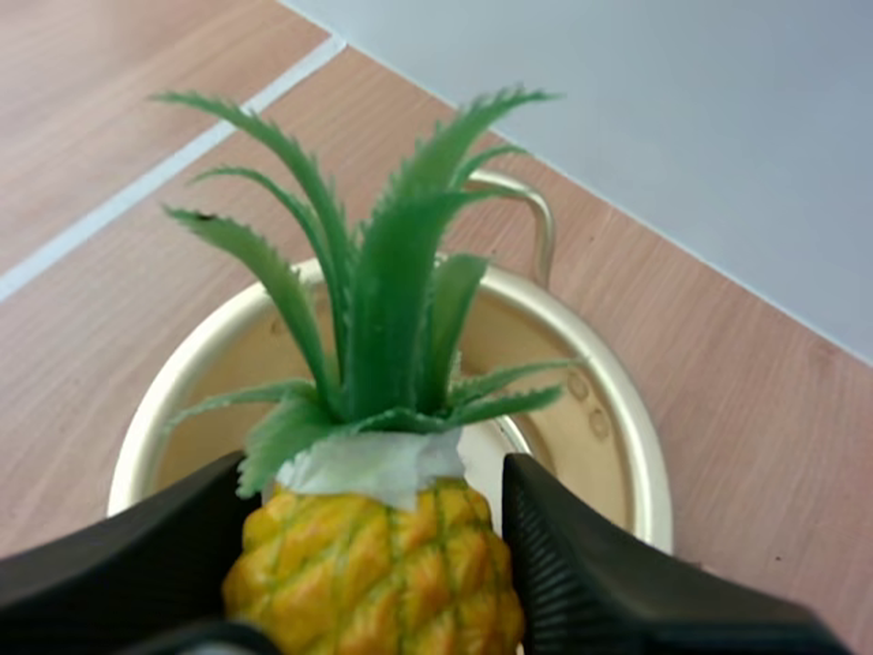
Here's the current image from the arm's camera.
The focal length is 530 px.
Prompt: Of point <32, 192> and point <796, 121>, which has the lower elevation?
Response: point <32, 192>

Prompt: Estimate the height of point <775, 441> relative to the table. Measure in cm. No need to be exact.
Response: 0

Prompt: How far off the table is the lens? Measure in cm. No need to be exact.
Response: 23

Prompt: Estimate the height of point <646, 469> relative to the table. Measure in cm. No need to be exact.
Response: 7

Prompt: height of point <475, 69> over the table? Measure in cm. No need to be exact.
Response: 2

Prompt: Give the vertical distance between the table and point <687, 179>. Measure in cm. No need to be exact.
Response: 2

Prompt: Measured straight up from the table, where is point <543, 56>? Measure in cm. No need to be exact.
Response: 4

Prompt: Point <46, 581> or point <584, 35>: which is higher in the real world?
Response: point <46, 581>

